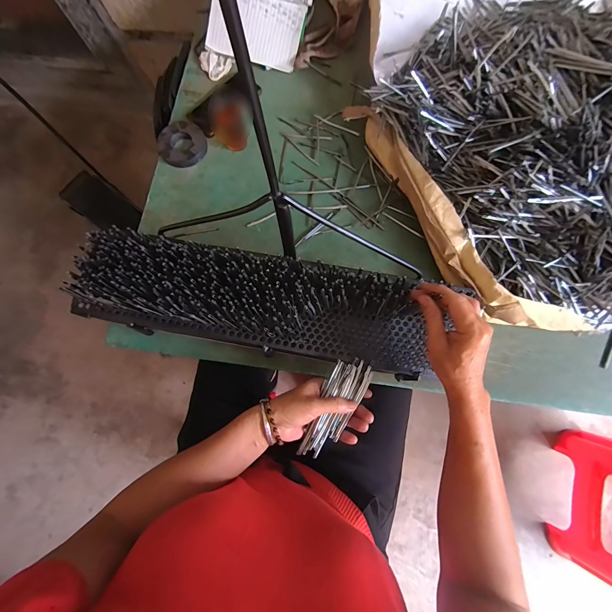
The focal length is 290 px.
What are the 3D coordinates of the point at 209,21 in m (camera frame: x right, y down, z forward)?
(-0.209, -0.613, 0.622)

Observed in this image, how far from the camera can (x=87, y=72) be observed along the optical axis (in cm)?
120.2

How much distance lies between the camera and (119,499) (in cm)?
33.5

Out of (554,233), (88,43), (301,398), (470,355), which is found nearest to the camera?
(470,355)

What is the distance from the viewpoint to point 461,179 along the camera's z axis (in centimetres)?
49.8

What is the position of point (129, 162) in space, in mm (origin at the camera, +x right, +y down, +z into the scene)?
(-921, -747, 1505)

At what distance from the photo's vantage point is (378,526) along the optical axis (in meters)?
0.463

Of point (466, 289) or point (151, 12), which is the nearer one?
point (466, 289)

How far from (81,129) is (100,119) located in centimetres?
9.2

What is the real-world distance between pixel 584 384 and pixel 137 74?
1801mm

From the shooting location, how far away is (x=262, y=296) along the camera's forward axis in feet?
1.295

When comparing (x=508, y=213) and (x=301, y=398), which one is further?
(x=508, y=213)

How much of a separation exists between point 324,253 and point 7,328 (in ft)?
4.801

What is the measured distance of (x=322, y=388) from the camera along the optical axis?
39.8 cm

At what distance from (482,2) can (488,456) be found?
0.964m

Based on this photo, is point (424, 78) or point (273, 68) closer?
point (424, 78)

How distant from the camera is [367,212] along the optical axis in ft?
1.831

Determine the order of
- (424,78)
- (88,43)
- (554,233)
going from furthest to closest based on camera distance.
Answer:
1. (88,43)
2. (424,78)
3. (554,233)

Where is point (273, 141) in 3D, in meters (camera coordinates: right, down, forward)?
(-0.067, -0.345, 0.605)

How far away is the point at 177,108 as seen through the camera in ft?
2.055

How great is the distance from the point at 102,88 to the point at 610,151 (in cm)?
173.8

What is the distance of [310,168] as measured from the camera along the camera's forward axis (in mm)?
588
